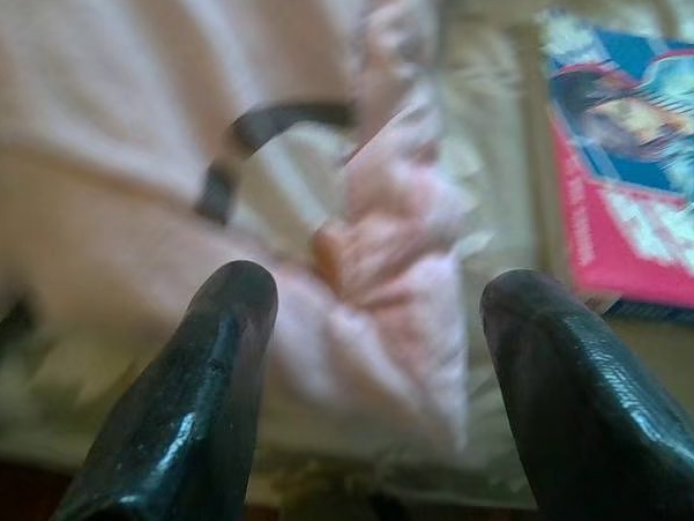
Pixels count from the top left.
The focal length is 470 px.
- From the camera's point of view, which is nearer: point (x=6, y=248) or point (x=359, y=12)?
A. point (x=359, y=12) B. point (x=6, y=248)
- B.
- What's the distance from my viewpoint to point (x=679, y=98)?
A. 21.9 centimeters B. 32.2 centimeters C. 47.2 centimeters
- A.
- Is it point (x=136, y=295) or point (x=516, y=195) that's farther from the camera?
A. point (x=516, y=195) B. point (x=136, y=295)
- A.
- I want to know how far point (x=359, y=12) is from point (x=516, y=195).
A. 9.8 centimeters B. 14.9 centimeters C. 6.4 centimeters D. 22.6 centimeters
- A.
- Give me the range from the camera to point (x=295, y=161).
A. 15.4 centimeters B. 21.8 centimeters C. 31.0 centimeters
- A.
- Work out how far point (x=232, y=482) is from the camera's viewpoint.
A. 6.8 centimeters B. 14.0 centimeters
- A.
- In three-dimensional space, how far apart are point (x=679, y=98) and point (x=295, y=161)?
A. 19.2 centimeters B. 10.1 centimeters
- A.
